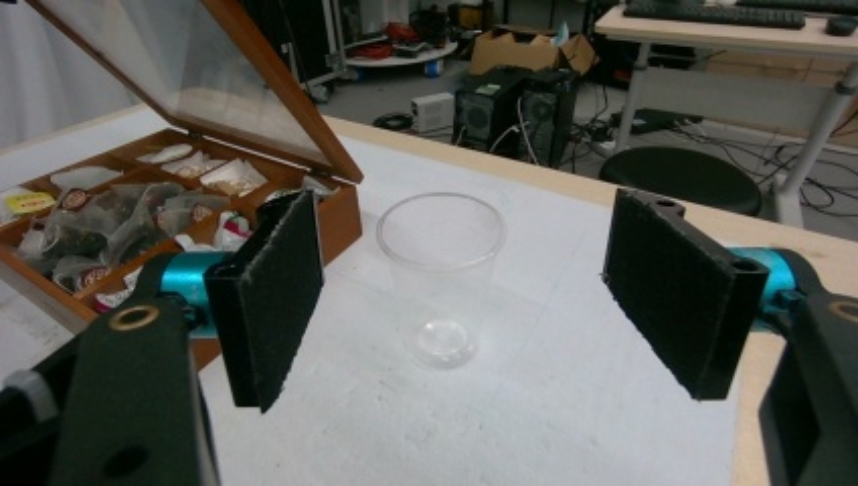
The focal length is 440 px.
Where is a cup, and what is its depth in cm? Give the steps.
Pixel: (442, 227)
Opposite edges: (411, 350), (451, 193)
Apparent size = √((451 - 411)² + (350 - 193)²) = 162 px
Physical size ≈ 9.9 cm
Distance from the camera = focal length × physical size / apparent size = 440 × 9.9 / 162 = 26.9 cm
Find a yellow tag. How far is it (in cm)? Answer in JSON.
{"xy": [27, 203], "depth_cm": 35.2}
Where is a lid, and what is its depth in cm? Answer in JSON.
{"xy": [187, 49], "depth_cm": 30.4}
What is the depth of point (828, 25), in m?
1.045
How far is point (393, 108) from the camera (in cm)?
248.5
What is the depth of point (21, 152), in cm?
55.8
